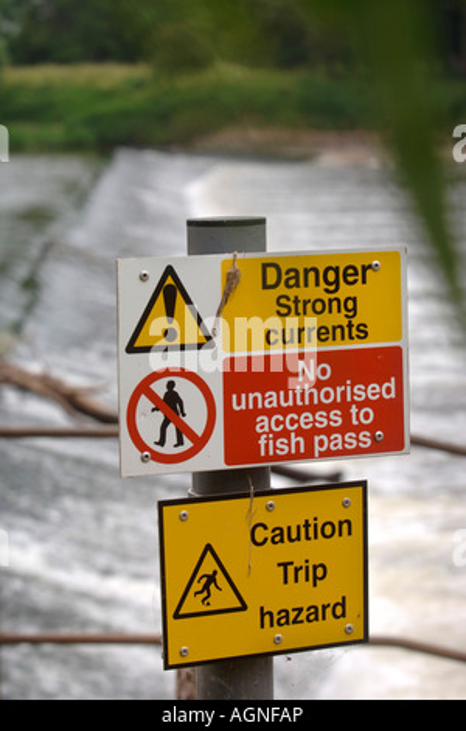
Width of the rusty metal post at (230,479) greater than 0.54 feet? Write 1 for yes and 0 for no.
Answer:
0
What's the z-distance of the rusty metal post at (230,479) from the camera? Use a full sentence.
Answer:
The depth of the rusty metal post at (230,479) is 6.0 feet.
